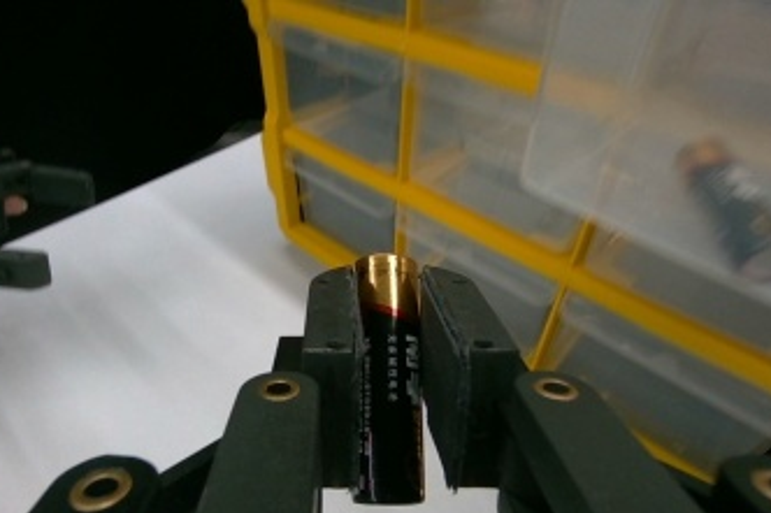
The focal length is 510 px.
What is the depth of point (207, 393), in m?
0.362
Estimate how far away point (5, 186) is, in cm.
33.5
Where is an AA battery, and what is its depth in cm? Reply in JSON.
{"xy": [388, 483], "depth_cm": 9.1}
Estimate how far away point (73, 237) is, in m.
0.507
